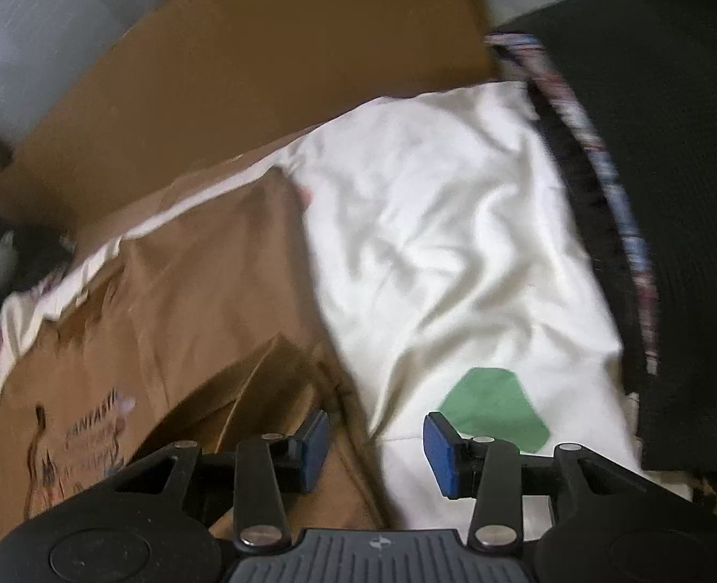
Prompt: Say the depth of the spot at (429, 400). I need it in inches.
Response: I'd estimate 7.5 inches.

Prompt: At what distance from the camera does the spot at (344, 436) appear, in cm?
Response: It's 19.3 centimetres away.

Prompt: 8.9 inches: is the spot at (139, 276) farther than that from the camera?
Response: yes

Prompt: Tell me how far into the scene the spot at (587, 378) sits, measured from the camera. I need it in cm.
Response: Around 14.7 centimetres.

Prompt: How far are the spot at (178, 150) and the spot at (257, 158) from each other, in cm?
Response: Best guess: 14.0 centimetres.

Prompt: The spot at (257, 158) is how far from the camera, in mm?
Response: Maybe 436 millimetres.

